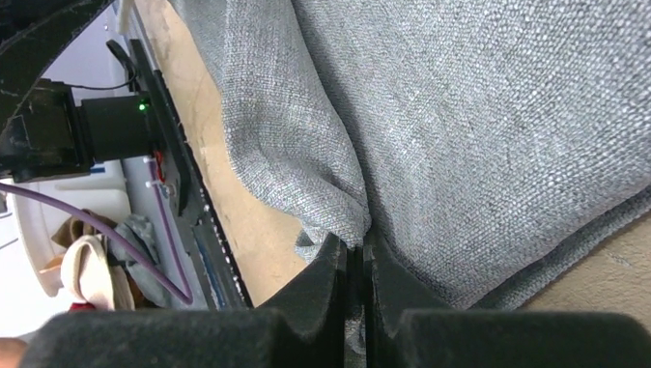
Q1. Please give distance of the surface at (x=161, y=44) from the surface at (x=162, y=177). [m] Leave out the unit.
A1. 0.141

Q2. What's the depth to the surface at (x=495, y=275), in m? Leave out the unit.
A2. 0.102

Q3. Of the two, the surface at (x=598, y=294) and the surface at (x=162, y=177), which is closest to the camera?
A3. surface at (x=598, y=294)

